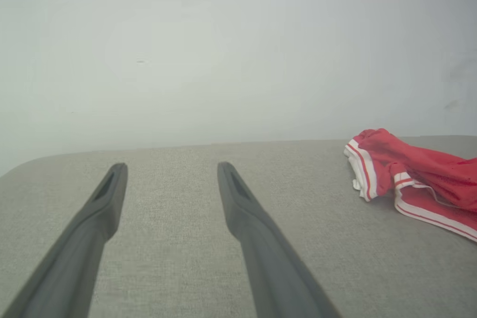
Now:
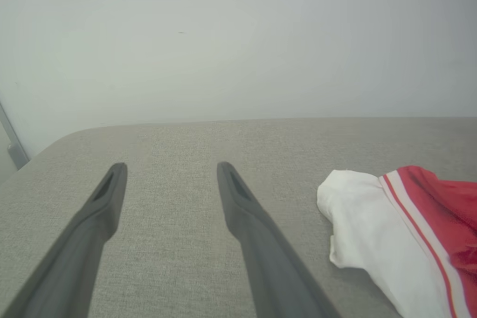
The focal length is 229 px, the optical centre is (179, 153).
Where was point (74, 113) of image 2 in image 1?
[32, 139]
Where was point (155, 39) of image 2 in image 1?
[115, 66]
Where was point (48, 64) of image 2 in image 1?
[3, 89]
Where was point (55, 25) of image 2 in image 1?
[11, 50]
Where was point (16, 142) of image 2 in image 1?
out of view
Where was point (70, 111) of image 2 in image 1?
[28, 137]
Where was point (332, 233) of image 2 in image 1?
hidden
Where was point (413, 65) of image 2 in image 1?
[350, 90]
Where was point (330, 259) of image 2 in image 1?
hidden
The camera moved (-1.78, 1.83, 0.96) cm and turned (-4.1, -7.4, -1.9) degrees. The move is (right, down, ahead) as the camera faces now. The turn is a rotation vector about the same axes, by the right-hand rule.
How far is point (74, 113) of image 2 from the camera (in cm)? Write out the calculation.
In image 1: (32, 139)
Lens distortion: small
Corrected for the turn = (32, 139) rotated by (4.1, 7.4, 1.9) degrees = (71, 120)
Disparity in y = 120 - 113 = 7 px, too small to triangulate
Estimated depth ≈ 71.6 cm
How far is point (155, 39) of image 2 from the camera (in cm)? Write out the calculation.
In image 1: (115, 66)
Lens distortion: small
Corrected for the turn = (115, 66) rotated by (4.1, 7.4, 1.9) degrees = (148, 48)
Disparity in y = 48 - 39 = 9 px, too small to triangulate
Estimated depth ≈ 56.7 cm
